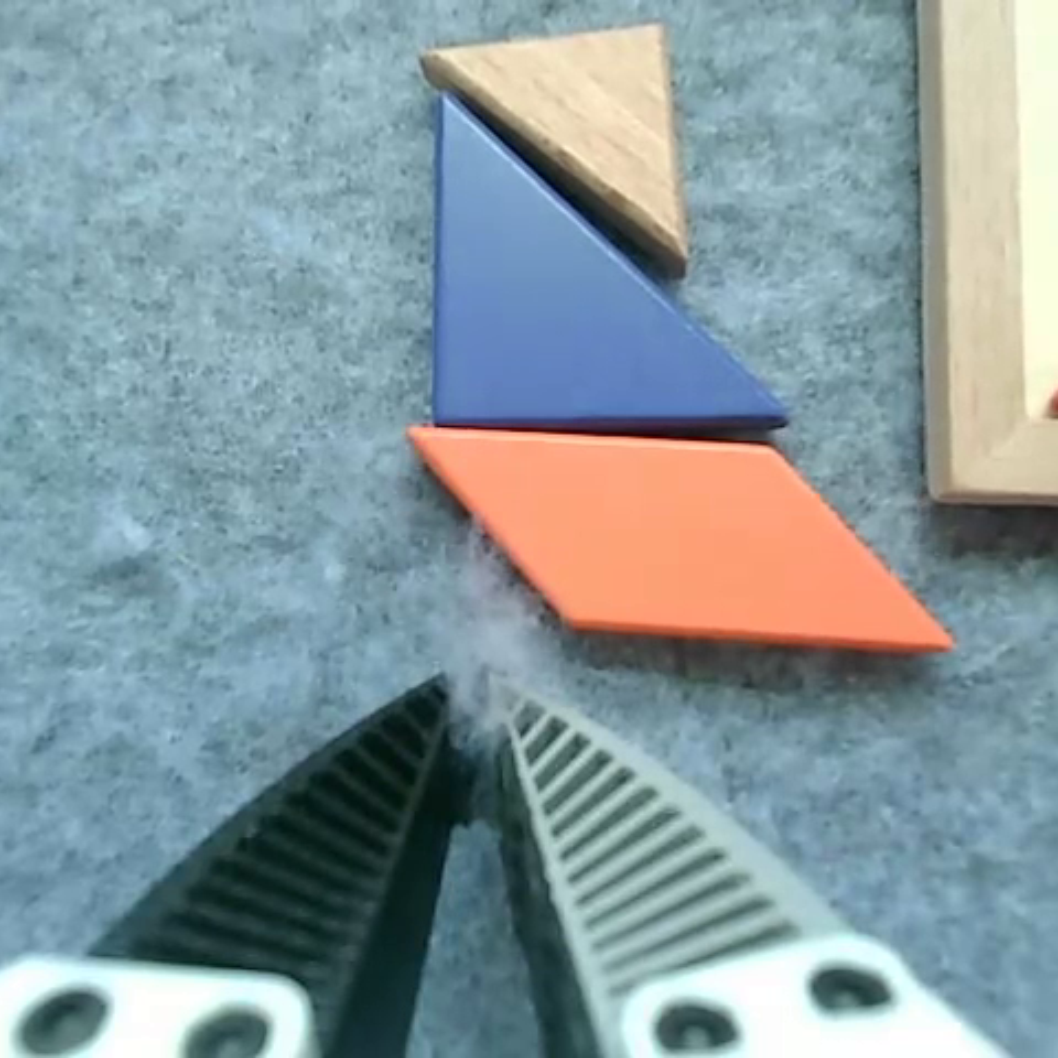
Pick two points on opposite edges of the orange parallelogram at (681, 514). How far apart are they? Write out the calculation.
True size ≈ 2.5 cm
Opposite edges: (673, 635), (686, 442)
Size in pixels = √((686 − 673)² + (635 − 442)²) = 193 px
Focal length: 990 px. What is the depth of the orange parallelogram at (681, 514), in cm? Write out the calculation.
Distance = focal length × true size ÷ size in pixels = 990 × 2.5 ÷ 193 = 12.8 cm
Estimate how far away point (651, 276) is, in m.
0.138
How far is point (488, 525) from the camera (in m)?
0.128
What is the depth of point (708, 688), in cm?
13.2
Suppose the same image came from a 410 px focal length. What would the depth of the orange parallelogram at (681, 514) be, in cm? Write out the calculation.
Distance = focal length × true size ÷ size in pixels = 410 × 2.5 ÷ 193 = 5.3 cm
